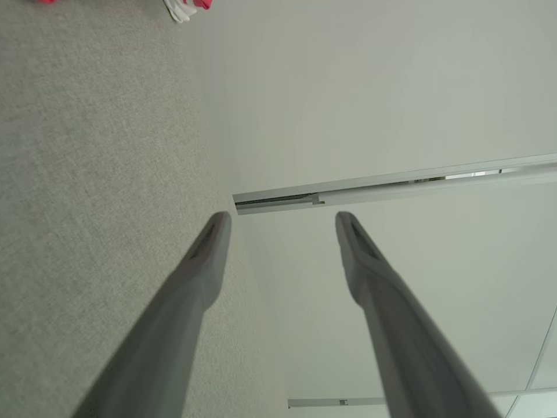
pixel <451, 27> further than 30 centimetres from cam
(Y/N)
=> Y
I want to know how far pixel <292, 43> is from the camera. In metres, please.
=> 0.607
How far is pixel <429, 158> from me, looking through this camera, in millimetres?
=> 712
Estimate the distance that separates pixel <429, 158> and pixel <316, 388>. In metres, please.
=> 1.061
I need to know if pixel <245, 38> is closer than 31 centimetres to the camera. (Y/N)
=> N
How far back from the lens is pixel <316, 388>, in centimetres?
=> 122.4
